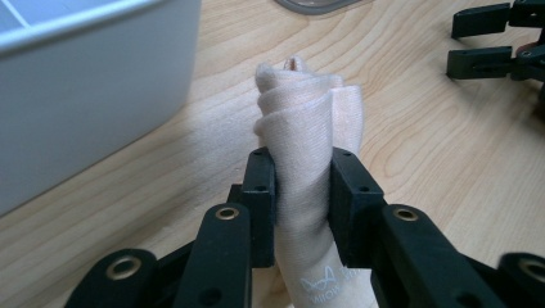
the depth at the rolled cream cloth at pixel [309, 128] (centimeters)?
8.4 centimeters

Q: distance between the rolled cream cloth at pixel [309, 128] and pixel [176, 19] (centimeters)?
5.4 centimeters

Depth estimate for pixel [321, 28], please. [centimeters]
21.3 centimeters

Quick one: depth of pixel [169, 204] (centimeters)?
12.7 centimeters

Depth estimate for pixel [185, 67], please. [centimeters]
11.7 centimeters

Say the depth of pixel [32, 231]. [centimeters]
10.8 centimeters

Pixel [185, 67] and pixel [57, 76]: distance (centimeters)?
5.3 centimeters

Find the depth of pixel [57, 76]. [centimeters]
7.1 centimeters

